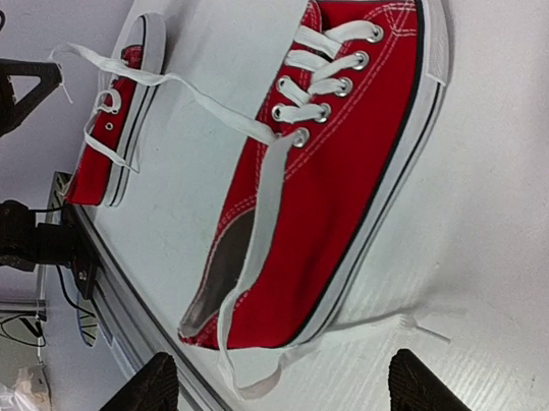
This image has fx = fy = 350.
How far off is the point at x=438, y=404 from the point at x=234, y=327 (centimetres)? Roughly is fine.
12 centimetres
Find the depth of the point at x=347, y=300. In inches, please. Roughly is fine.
8 inches
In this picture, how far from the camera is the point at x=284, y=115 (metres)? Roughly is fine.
0.17 metres
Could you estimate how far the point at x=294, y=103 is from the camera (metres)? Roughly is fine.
0.17 metres
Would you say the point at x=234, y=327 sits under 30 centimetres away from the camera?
yes
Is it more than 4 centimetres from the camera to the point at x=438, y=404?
yes
